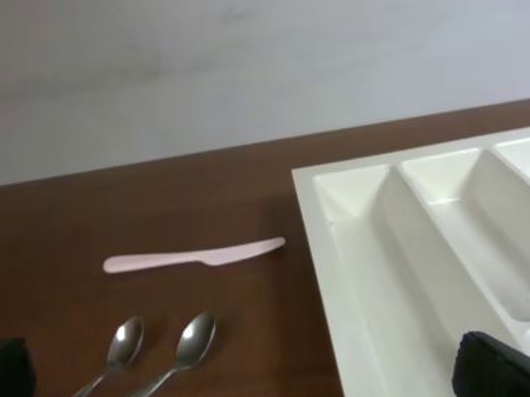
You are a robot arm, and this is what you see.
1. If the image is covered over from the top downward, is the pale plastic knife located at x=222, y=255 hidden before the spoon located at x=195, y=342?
Yes
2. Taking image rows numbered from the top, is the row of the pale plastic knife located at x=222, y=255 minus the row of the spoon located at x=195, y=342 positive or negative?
Negative
